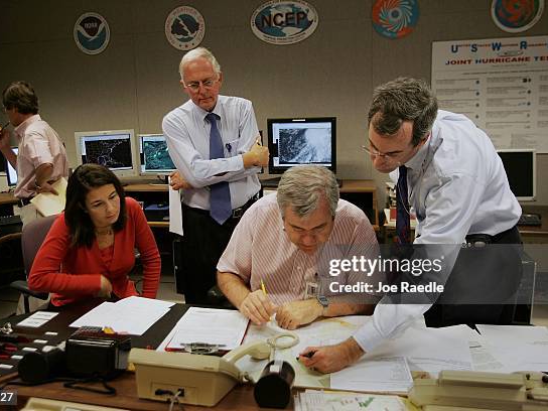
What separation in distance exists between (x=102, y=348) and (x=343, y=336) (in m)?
0.60

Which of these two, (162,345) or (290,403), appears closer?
(290,403)

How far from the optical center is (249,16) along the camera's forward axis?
3.75m

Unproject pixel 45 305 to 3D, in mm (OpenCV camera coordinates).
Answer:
(-814, 358, 1656)

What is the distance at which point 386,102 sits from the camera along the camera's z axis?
1156 mm

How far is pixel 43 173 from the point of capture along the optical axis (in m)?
2.98

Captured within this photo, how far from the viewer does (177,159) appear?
2.22 m

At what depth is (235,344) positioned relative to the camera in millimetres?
1221

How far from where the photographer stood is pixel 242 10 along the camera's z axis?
12.3ft

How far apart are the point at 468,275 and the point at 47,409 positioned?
1067mm

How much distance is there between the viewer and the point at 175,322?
137cm

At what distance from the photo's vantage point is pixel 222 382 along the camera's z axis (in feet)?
3.21

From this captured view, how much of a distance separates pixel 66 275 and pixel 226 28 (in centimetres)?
273

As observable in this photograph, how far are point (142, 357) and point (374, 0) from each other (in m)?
3.33

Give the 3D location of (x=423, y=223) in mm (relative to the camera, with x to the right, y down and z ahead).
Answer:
(385, 45, 1221)

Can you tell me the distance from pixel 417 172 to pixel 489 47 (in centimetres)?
265

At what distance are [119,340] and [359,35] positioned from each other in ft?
10.4

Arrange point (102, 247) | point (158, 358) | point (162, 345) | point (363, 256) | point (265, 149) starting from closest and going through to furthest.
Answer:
1. point (158, 358)
2. point (162, 345)
3. point (363, 256)
4. point (102, 247)
5. point (265, 149)

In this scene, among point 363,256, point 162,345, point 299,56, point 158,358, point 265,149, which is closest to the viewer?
point 158,358

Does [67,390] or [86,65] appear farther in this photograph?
[86,65]

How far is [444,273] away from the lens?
1166mm

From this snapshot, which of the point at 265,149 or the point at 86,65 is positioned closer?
the point at 265,149

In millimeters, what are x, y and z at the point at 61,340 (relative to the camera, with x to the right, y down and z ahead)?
(-569, 363, 1245)
